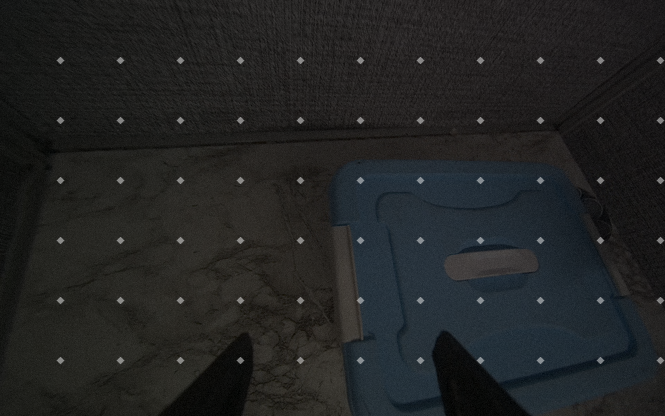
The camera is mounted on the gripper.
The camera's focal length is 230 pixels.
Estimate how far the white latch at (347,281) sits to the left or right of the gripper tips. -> Right: 7 millimetres
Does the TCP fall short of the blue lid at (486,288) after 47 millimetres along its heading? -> Yep
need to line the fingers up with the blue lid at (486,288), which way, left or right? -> Right
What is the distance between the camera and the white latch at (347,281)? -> 207 millimetres
